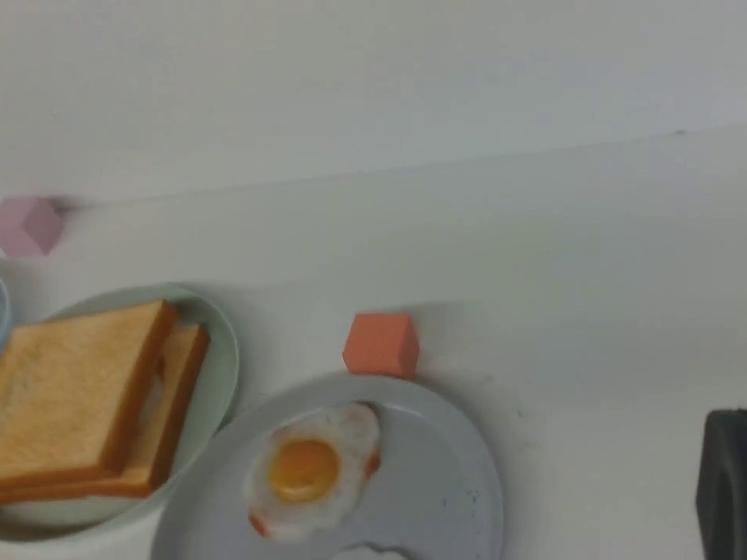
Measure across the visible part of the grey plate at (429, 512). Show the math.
Real span ~ 17.1 cm
Edges: (193, 466), (494, 466)
Span in pixels = 494 - 193 = 301 px
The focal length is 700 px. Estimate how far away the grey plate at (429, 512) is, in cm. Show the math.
Depth = focal length * real span / span in pixels = 700 * 17.1 / 301 = 39.8 cm
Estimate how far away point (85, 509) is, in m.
0.409
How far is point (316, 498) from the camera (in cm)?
38.8
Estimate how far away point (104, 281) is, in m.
0.542
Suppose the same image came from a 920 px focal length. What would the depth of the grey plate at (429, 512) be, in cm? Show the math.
Depth = focal length * real span / span in pixels = 920 * 17.1 / 301 = 52.3 cm
